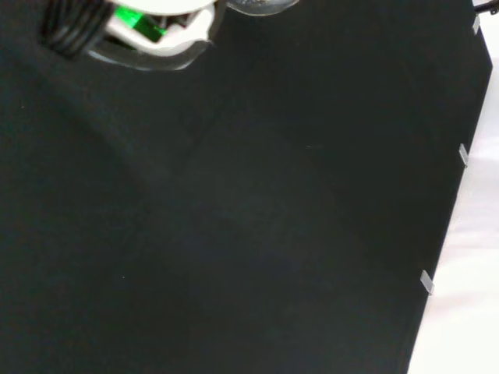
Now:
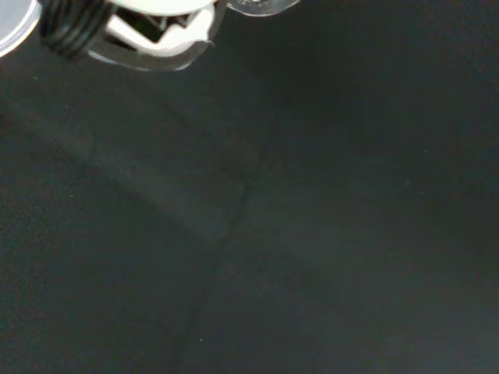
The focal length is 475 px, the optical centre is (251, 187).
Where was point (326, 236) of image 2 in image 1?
[255, 205]
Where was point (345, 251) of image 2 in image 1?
[268, 222]
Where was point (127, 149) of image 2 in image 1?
[87, 74]
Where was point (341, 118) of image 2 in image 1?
[292, 98]
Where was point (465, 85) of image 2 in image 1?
[398, 98]
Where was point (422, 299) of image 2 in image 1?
[323, 279]
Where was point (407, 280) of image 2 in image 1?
[314, 260]
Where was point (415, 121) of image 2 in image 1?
[351, 118]
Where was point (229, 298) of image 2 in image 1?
[157, 243]
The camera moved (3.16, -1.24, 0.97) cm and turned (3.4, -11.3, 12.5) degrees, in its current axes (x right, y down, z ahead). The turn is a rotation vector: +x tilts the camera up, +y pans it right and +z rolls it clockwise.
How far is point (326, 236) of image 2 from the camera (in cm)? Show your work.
In image 1: (255, 205)
Lens distortion: small
With the camera's turn undone = (255, 205) rotated by (-3.4, 11.3, -12.5) degrees = (357, 222)
Disparity in x = 357 − 326 = 31 px
Pixels from centre = 357 − 251 = 106 px
Depth = (focal length × move right − pixels from centre × move ahead) / disparity = (475 × 3.16 − 106 × 0.97) / 31 = (1501 − 102.82) / 31 = 1398.18 / 31 = 45.1 cm
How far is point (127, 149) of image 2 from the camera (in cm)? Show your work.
In image 1: (87, 74)
Lens distortion: small
With the camera's turn undone = (87, 74) rotated by (-3.4, 11.3, -12.5) degrees = (171, 134)
Disparity in x = 171 − 127 = 44 px
Pixels from centre = 171 − 251 = -80 px
Depth = (focal length × move right − pixels from centre × move ahead) / disparity = (475 × 3.16 − (-80) × 0.97) / 44 = (1501 − (-77.6)) / 44 = 1578.6 / 44 = 35.9 cm
